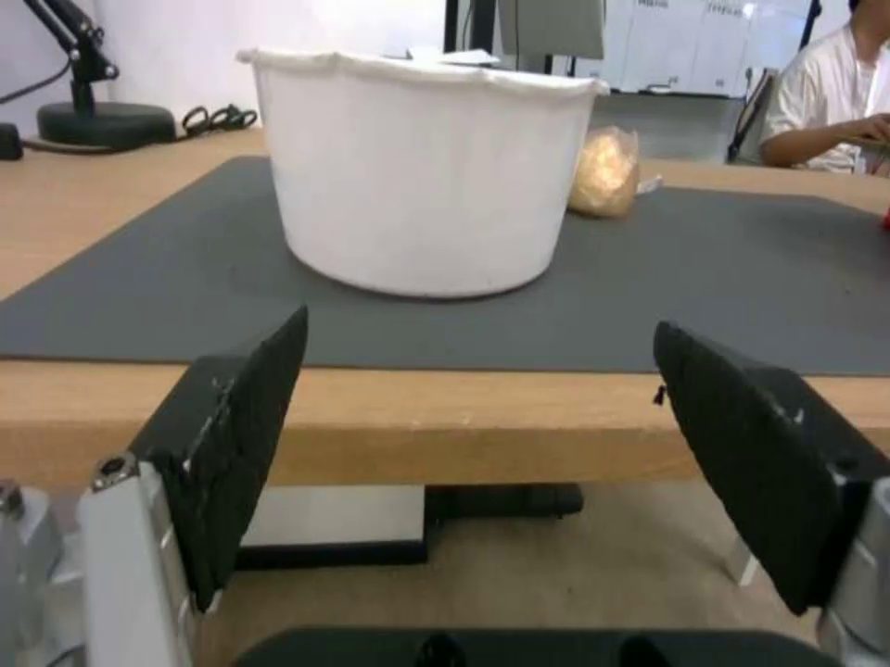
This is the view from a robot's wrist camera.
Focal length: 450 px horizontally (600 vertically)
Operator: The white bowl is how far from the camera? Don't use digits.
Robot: Twenty-four centimetres.
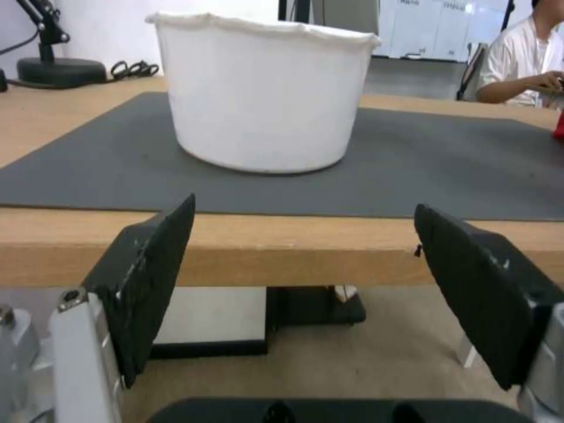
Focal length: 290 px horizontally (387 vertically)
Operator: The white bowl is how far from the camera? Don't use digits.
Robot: Twenty-four centimetres.
